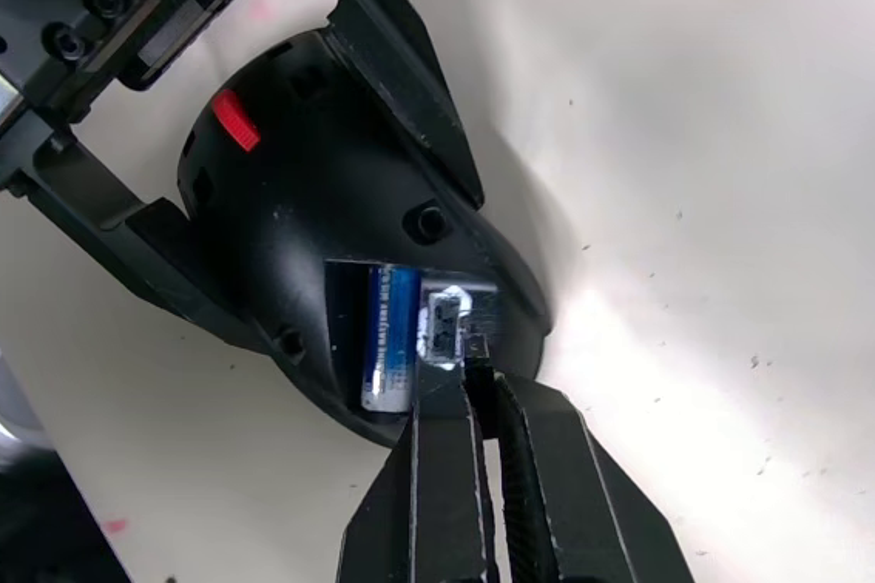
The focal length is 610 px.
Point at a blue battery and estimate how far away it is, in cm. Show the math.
Location: (395, 286)
Endpoints: (386, 412), (395, 268)
Apparent size = sqrt((395 - 386)**2 + (412 - 268)**2) = 144 px
True size ~ 3.1 cm
Depth = focal length * true size / apparent size = 610 * 3.1 / 144 = 13.1 cm
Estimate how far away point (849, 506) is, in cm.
13.4
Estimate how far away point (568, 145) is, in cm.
14.7
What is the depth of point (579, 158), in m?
0.146
